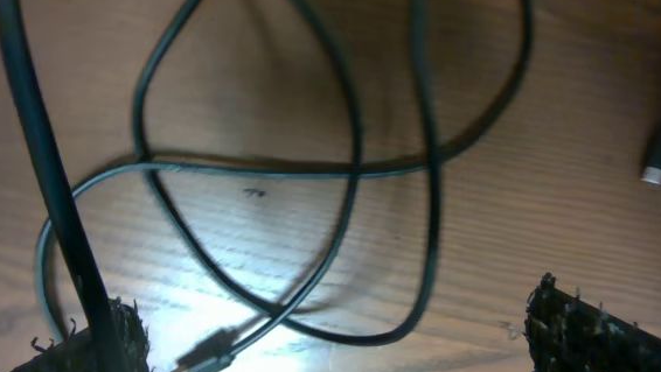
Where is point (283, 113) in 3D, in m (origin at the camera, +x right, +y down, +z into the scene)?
(-0.023, -0.036, 0.189)

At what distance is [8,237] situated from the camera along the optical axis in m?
0.183

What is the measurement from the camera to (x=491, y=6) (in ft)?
0.635

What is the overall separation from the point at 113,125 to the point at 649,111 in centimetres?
27.9

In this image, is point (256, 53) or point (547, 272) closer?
point (256, 53)

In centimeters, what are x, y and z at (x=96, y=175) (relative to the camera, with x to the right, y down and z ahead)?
(-11.4, -0.5, 18.3)

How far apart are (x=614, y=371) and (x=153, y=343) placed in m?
0.197

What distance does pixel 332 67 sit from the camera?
18.9 cm

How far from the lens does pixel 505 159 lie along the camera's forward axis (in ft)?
0.659

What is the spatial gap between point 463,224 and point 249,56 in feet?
0.458

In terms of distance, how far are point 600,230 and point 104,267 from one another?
0.265m

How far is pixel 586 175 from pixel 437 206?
0.085 metres

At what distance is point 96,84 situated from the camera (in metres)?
0.181

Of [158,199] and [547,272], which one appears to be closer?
[158,199]

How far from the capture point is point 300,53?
0.615 feet

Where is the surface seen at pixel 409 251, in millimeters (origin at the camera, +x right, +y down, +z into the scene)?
(42, 35, 201)

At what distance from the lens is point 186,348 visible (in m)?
0.195

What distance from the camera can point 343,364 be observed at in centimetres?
20.3

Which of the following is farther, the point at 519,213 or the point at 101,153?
the point at 519,213

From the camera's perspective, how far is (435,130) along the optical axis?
7.73 inches

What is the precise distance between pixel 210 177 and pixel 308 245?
60mm
